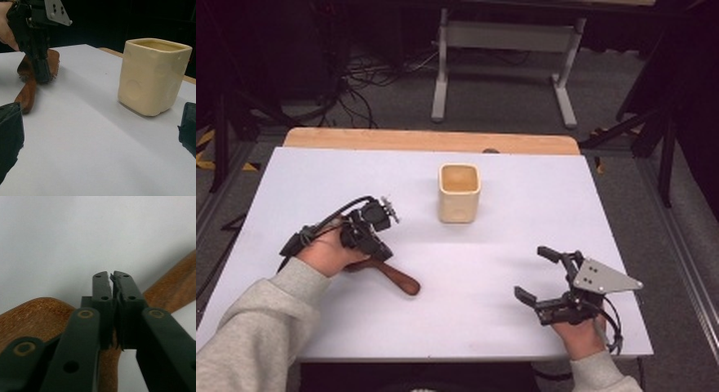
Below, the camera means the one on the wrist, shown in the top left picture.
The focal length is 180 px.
closer: the spoon at [29, 89] or the cream cup at [153, 75] = the cream cup
the cream cup at [153, 75] span across = 97 mm
range the cream cup at [153, 75] to the spoon at [29, 89] = 199 mm
